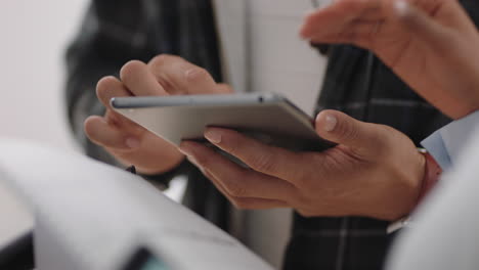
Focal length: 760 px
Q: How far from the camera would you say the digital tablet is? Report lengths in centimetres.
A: 59.3
